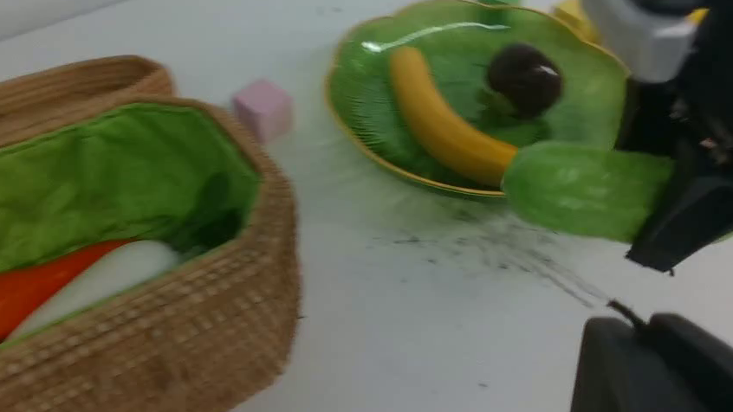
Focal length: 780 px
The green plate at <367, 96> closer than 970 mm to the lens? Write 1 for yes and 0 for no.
1
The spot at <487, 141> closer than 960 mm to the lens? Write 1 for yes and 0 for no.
1
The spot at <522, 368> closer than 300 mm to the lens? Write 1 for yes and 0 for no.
0
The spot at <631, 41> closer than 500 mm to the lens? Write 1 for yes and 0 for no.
1
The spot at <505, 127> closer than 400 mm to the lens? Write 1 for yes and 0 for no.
0
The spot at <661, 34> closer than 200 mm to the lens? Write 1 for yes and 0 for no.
0
